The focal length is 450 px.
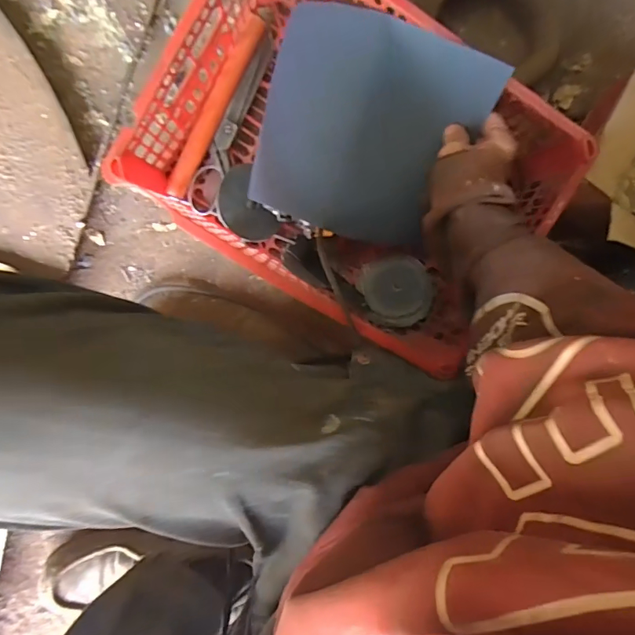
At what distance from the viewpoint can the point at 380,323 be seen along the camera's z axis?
1.978 feet

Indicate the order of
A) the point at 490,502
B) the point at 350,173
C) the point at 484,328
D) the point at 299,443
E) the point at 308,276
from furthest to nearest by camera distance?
the point at 308,276 → the point at 350,173 → the point at 484,328 → the point at 299,443 → the point at 490,502

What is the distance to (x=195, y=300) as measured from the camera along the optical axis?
608mm

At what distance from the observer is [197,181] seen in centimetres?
57.3

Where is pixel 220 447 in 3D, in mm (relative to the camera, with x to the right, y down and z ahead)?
(-52, 71, 244)

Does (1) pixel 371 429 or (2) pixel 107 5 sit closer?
(1) pixel 371 429

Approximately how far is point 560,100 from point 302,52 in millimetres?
386

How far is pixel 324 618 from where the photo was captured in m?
0.20

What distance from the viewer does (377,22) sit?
472 mm

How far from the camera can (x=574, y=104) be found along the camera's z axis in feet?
2.07

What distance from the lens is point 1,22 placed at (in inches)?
20.83

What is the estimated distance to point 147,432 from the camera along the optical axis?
8.84 inches

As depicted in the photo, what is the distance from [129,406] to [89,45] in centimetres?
54.1

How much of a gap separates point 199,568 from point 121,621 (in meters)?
0.09

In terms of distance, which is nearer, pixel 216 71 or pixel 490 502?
pixel 490 502

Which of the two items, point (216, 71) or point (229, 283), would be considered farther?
point (229, 283)

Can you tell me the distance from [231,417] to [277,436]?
0.03 metres

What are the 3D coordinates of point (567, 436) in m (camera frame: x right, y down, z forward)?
(0.108, 0.051, 0.194)

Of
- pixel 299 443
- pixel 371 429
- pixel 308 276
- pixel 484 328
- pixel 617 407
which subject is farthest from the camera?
pixel 308 276

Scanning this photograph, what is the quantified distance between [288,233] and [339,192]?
0.10 m

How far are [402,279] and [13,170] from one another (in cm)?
49.1

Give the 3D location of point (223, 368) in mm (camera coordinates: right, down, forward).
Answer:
(-54, 29, 260)

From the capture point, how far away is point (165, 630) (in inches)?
17.36
